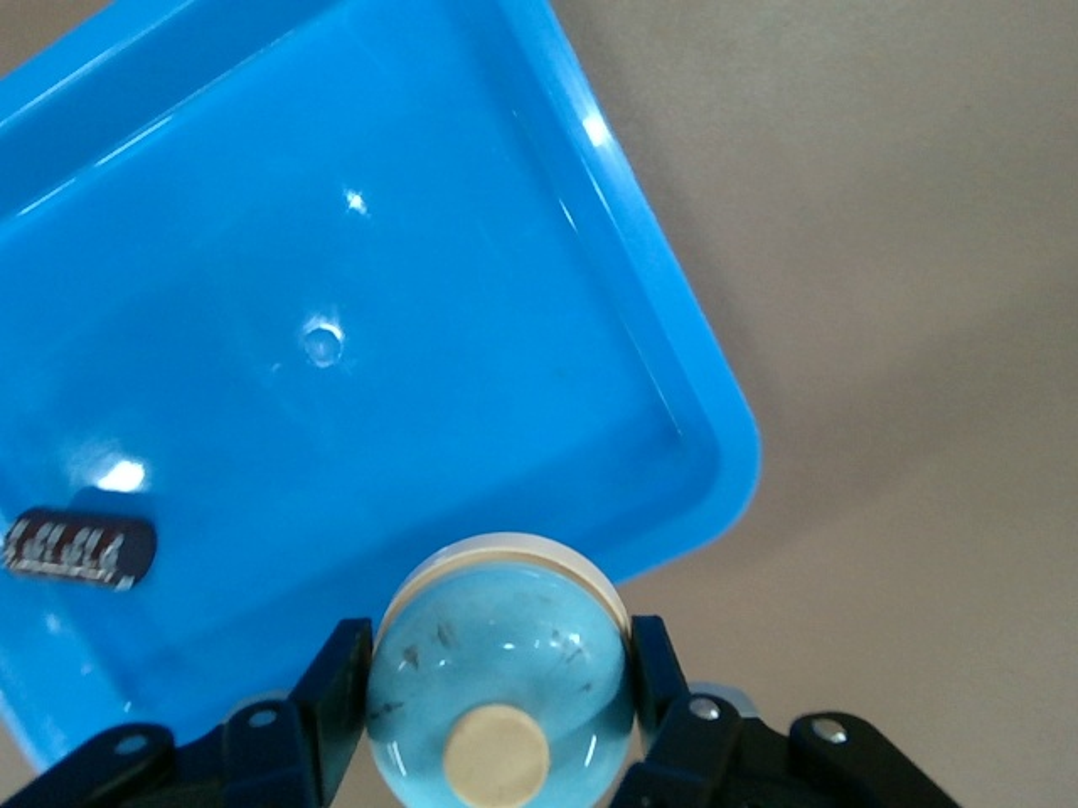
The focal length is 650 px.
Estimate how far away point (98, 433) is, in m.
0.282
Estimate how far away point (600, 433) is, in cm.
26.5
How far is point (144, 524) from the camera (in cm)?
28.4
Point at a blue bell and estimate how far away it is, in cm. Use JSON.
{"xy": [499, 670], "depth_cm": 12.4}
